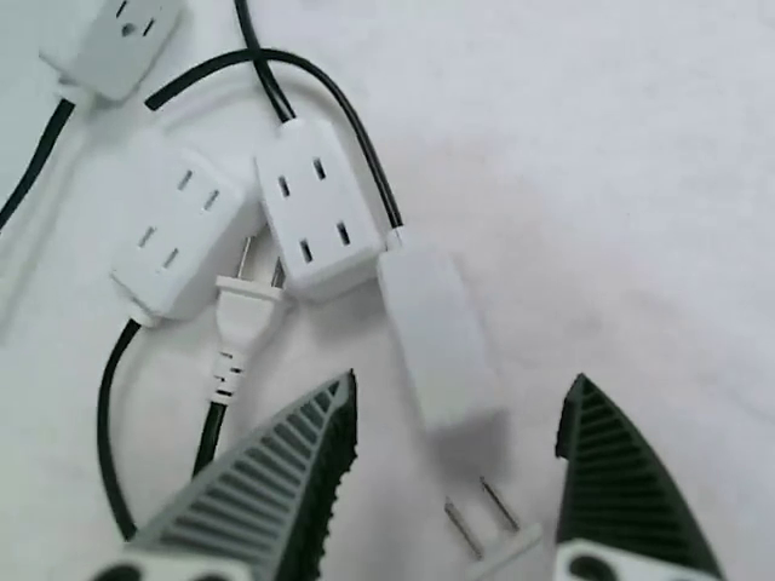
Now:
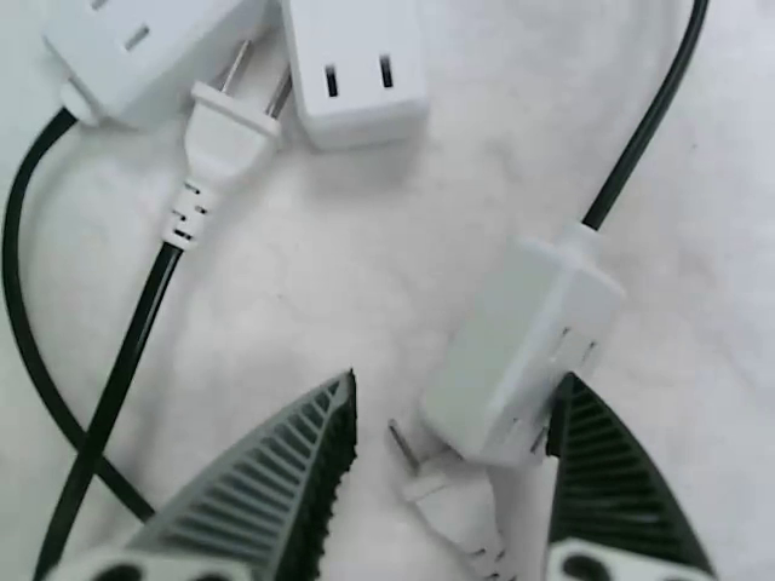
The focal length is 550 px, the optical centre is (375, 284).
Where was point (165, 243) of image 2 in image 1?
[212, 403]
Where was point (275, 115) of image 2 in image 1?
[279, 285]
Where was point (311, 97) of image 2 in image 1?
[294, 265]
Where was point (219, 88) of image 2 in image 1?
[235, 276]
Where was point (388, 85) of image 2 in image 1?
[346, 242]
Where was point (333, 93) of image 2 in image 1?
[309, 259]
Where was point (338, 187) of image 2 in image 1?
[338, 326]
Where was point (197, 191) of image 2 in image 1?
[231, 356]
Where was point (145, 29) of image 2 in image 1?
[175, 250]
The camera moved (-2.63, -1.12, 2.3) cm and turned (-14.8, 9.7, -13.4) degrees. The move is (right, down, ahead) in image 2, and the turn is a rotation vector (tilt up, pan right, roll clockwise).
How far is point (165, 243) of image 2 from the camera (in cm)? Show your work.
Same point in image 1: (212, 403)
Lens distortion: small
Without the rotation = (212, 403) rotated by (14.8, -9.7, 13.4) degrees = (100, 209)
Shift in x = 100 − 165 = -65 px
Pixels from centre = 100 − 375 = -275 px
Depth = (focal length × move right − pixels from centre × move ahead) / shift = (550 × (-2.63) − (-275) × 2.3) / (-65) = (-1446.5 − (-632.5)) / (-65) = -814 / (-65) = 12.5 cm
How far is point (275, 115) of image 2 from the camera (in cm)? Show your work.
Same point in image 1: (279, 285)
Lens distortion: small
Without the rotation = (279, 285) rotated by (14.8, -9.7, 13.4) degrees = (194, 101)
Shift in x = 194 − 275 = -81 px
Pixels from centre = 194 − 375 = -181 px
Depth = (focal length × move right − pixels from centre × move ahead) / shift = (550 × (-2.63) − (-181) × 2.3) / (-81) = (-1446.5 − (-416.3)) / (-81) = -1030.2 / (-81) = 12.7 cm
